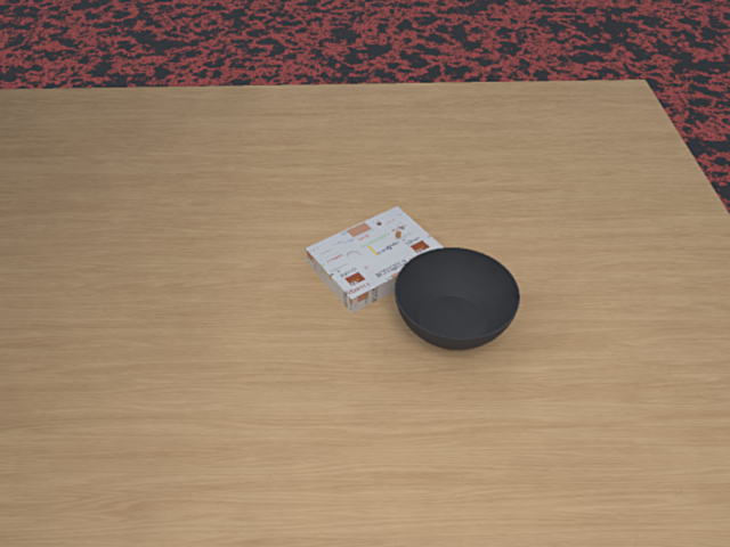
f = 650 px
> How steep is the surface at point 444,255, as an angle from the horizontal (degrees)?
78 deg.
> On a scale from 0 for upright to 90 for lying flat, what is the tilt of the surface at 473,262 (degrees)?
17 deg.
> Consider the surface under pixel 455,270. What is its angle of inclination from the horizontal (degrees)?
60 deg.
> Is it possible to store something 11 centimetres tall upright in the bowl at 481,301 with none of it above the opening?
No.
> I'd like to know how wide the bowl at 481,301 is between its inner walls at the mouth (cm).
12 centimetres.
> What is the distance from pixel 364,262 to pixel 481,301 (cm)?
14 centimetres.
